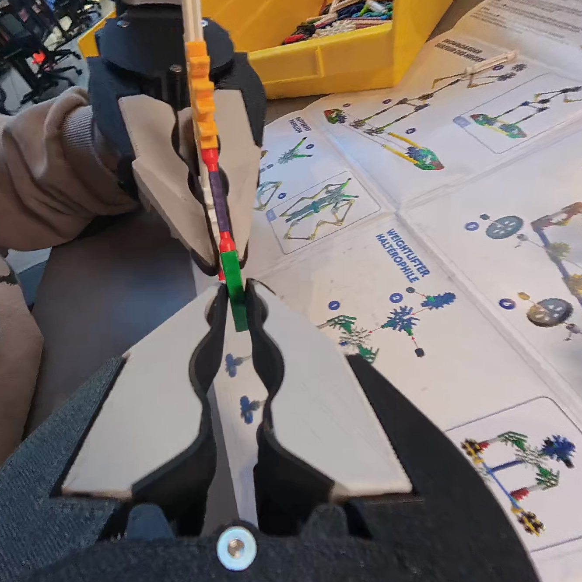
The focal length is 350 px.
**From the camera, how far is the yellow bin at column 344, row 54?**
I'd say 320 mm.

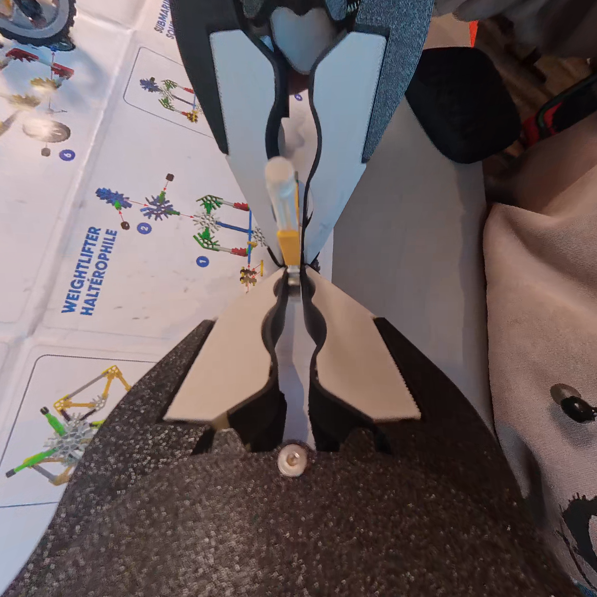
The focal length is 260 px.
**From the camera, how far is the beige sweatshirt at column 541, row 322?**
I'd say 176 mm.

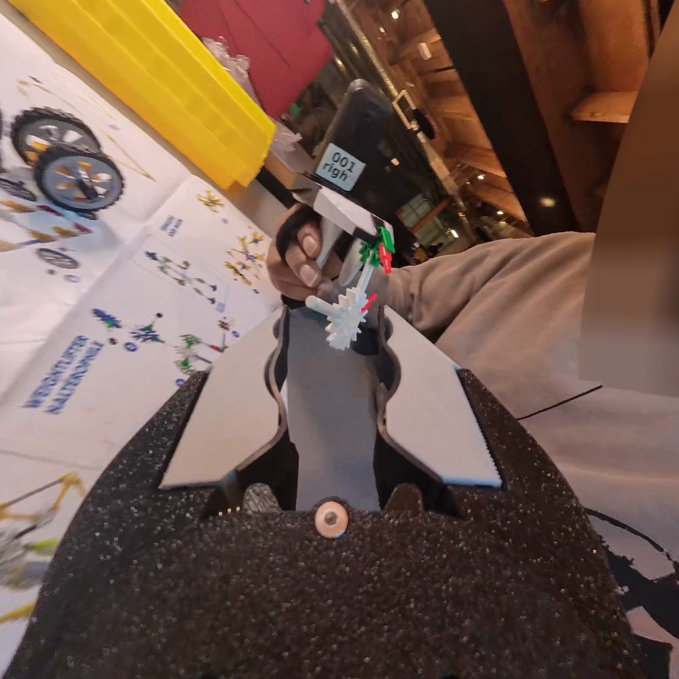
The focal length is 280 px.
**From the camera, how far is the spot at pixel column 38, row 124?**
I'd say 170 mm.

